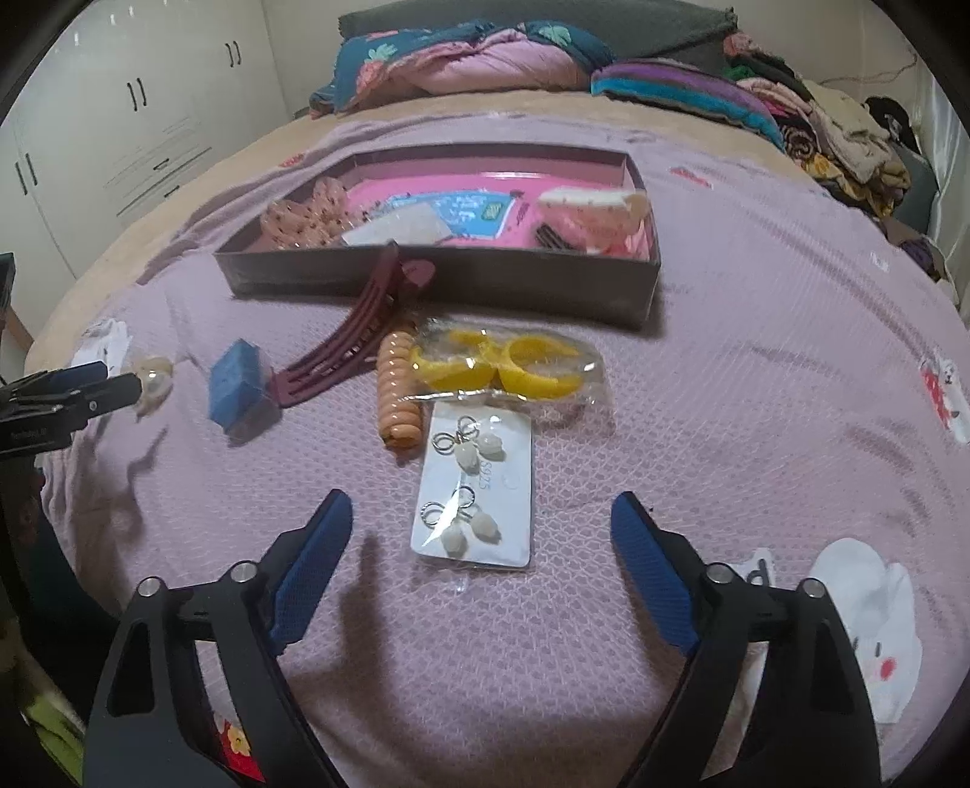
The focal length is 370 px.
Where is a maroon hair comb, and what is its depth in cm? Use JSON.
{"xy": [395, 283], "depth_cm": 16.1}
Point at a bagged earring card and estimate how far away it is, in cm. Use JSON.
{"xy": [473, 513], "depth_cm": 12.5}
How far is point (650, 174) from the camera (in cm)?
31.6
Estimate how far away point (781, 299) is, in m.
0.18
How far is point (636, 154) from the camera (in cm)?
36.8
